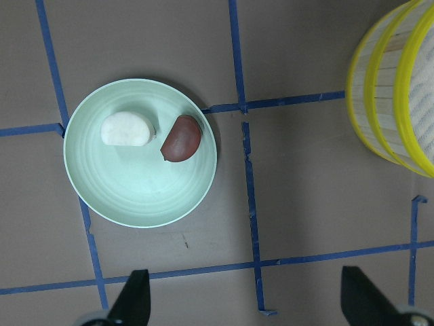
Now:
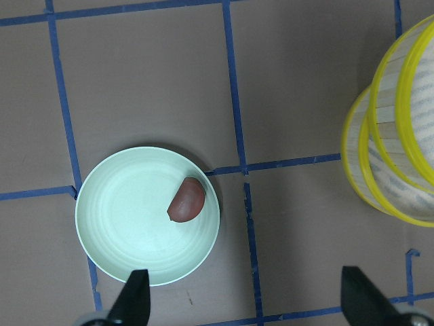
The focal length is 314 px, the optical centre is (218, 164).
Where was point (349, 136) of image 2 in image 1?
[360, 70]
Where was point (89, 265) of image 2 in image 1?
[81, 205]
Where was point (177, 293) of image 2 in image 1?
[172, 236]
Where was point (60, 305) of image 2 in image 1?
[53, 246]
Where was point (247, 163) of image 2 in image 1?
[246, 100]
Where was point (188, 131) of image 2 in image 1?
[182, 64]
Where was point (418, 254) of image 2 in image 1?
[425, 200]
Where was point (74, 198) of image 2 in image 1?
[61, 136]
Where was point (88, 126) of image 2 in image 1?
[73, 57]
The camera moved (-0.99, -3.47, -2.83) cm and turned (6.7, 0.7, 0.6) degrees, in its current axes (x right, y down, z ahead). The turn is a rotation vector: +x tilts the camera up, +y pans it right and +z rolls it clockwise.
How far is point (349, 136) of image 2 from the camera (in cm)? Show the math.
Same point in image 1: (360, 70)
Lens distortion: small
Without the rotation = (360, 70) rotated by (-6.7, -0.7, -0.6) degrees = (351, 108)
Parallax in y = 108 - 136 = -28 px
Pixels from centre = 108 - 164 = -56 px
Depth = (focal length · move down - pixels from centre · move ahead) / parallax = (314 · (-3.47) - (-56) · (-2.83)) / (-28) = (-1089.58 - 158.48) / (-28) = -1248.06 / (-28) = 44.6 cm
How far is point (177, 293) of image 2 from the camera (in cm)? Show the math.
Same point in image 1: (172, 236)
Lens distortion: small
Without the rotation = (172, 236) rotated by (-6.7, -0.7, -0.6) degrees = (167, 277)
Parallax in y = 277 - 293 = -16 px
Pixels from centre = 277 - 164 = 113 px
Depth = (focal length · move down - pixels from centre · move ahead) / parallax = (314 · (-3.47) - 113 · (-2.83)) / (-16) = (-1089.58 - (-319.79)) / (-16) = -769.79 / (-16) = 48.1 cm
